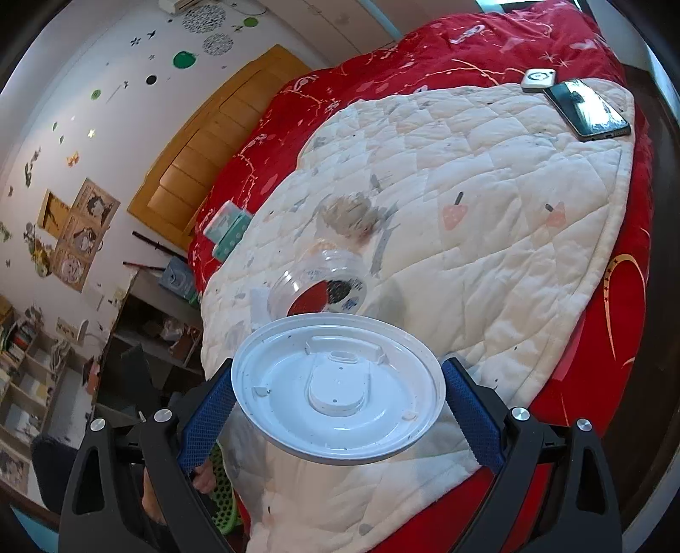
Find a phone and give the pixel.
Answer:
[588, 108]

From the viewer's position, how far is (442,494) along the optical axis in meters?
0.110

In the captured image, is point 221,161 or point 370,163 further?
point 221,161

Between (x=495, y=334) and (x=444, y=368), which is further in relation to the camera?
(x=495, y=334)

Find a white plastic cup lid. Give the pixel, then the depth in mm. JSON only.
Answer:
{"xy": [337, 391], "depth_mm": 95}

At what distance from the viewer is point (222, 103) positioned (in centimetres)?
142.4

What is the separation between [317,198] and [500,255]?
359 mm

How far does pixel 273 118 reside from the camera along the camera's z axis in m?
1.415

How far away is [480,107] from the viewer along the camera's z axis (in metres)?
0.285

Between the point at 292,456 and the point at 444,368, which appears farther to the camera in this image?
the point at 292,456

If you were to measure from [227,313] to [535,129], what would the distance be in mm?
545

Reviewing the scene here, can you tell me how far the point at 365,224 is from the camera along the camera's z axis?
282 mm

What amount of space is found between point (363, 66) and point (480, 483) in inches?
61.00

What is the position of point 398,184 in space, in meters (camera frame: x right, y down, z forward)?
(0.075, -0.133, 0.308)

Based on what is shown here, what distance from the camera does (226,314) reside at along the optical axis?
0.444 metres

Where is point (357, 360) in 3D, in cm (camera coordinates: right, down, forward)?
(0.8, 3.1, 11.2)

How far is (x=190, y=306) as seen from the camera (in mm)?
1724

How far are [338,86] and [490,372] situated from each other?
1501 mm

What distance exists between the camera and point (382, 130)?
18.04 inches
